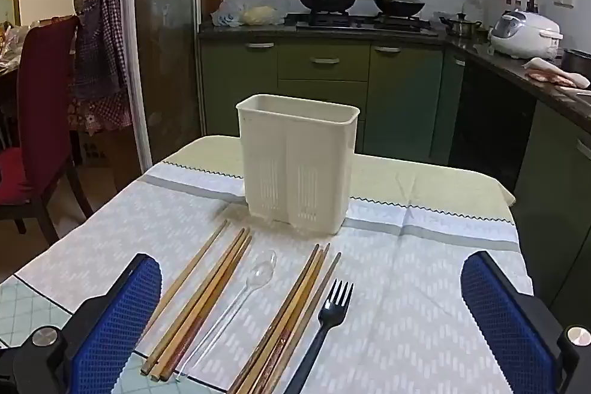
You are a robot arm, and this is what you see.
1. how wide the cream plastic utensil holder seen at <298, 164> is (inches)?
5.5 inches
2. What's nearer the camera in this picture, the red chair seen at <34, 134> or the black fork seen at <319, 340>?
The black fork
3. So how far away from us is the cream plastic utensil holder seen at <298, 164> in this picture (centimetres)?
43.9 centimetres
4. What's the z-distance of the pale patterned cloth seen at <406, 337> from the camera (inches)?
12.6 inches
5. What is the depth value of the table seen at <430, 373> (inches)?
11.1 inches
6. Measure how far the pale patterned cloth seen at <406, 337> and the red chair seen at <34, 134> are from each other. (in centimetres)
122.2 centimetres
